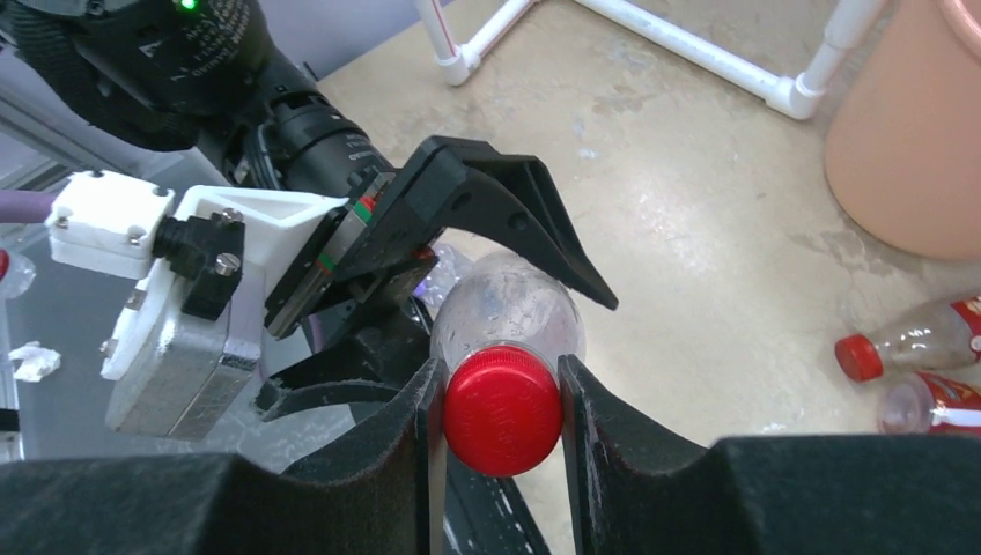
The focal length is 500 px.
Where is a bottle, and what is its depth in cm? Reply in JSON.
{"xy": [931, 340], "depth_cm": 41.6}
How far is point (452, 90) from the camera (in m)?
0.650
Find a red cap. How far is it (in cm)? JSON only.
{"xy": [502, 405], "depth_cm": 12.6}
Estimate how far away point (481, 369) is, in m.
0.127
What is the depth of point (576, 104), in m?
0.606
